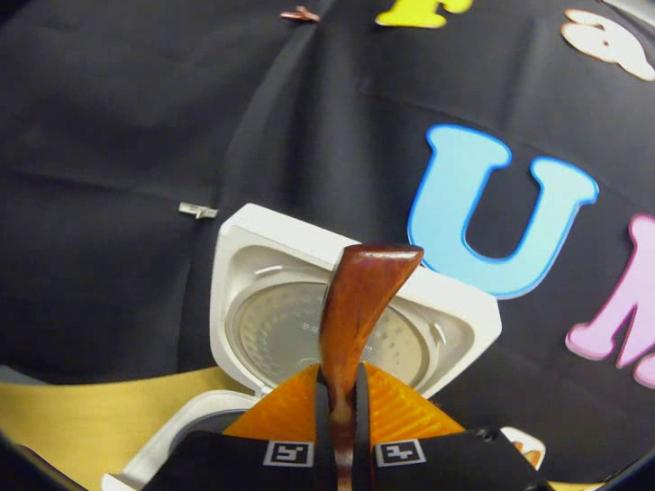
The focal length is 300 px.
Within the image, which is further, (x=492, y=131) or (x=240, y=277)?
(x=492, y=131)

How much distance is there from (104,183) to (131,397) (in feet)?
2.245

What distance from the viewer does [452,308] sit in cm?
18.6

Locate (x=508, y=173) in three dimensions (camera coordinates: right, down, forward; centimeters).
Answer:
(33.3, -14.8, 44.3)

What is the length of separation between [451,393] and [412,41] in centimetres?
87.5

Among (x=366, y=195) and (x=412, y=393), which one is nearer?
(x=412, y=393)

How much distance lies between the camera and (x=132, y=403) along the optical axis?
427 millimetres

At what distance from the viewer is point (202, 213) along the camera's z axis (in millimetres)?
756

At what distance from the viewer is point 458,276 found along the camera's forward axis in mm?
493

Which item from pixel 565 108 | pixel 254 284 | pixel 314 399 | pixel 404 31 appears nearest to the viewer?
pixel 314 399

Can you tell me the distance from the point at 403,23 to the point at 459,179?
468 mm

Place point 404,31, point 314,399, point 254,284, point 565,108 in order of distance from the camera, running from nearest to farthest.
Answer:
point 314,399, point 254,284, point 565,108, point 404,31

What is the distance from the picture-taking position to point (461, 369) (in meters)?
0.204

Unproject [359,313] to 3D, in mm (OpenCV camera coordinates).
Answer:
(11, 27, 100)

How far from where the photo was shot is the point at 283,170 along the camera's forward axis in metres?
0.648

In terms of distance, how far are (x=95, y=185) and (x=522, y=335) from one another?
115.1 cm

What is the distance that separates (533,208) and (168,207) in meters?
0.951

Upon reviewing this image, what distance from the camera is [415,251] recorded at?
95 millimetres

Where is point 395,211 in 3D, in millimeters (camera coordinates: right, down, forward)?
(135, -77, 565)

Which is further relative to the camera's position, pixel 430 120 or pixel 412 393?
pixel 430 120

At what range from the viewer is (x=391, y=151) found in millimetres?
550

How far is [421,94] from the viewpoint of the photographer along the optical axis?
505mm

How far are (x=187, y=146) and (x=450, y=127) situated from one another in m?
0.710
